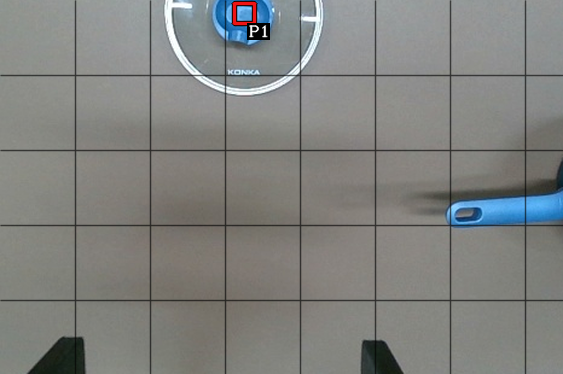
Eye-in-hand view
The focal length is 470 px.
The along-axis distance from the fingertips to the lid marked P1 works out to 320 millimetres.
